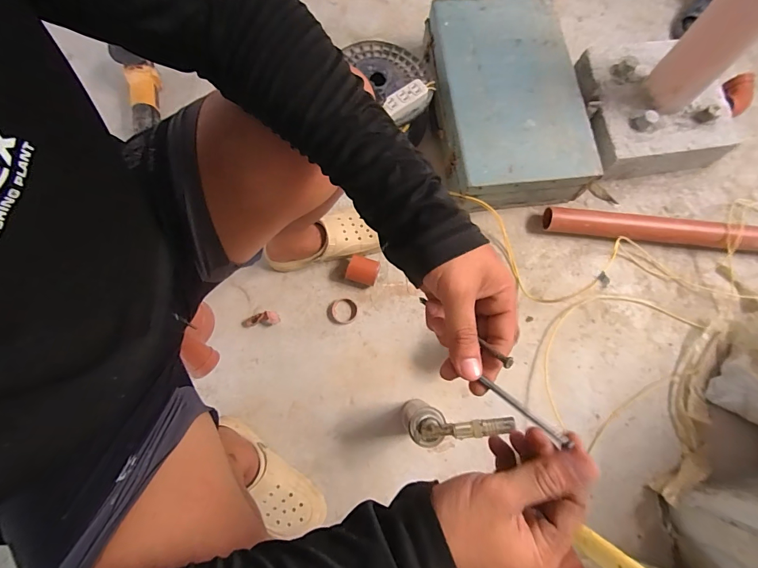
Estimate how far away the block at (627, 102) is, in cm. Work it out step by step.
Opposite edges: (643, 41), (679, 171)
Actual size ≈ 32.7 cm
Size in pixels = √((679 - 643)² + (171 - 41)²) = 135 px
Focal length ≈ 370 px
Distance from the camera = focal length · actual size / size in pixels = 370 · 32.7 / 135 = 89.6 cm
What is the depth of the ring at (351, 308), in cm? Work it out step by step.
Opposite edges: (330, 311), (357, 311)
Actual size ≈ 6.0 cm
Size in pixels = 357 - 330 = 27 px
Distance from the camera = focal length · actual size / size in pixels = 370 · 6.0 / 27 = 82.2 cm
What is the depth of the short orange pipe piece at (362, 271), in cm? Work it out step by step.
Opposite edges: (347, 265), (378, 275)
Actual size ≈ 7.3 cm
Size in pixels = √((378 - 347)² + (275 - 265)²) = 33 px
Distance from the camera = focal length · actual size / size in pixels = 370 · 7.3 / 33 = 81.8 cm
